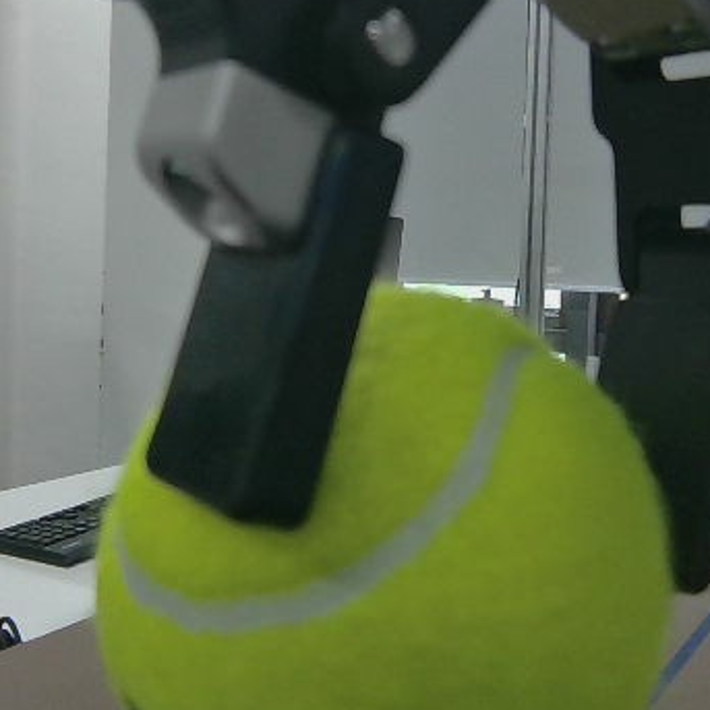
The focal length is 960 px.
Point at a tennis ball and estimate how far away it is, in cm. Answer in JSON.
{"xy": [456, 626], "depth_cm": 8.2}
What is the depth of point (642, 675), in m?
0.096
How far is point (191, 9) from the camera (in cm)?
8.2
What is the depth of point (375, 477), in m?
0.087
